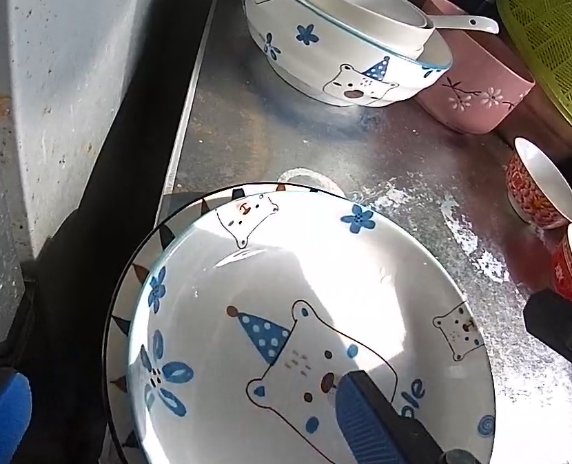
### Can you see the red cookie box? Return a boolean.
False

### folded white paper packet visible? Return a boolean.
False

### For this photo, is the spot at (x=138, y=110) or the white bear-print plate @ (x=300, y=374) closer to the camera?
white bear-print plate @ (x=300, y=374)

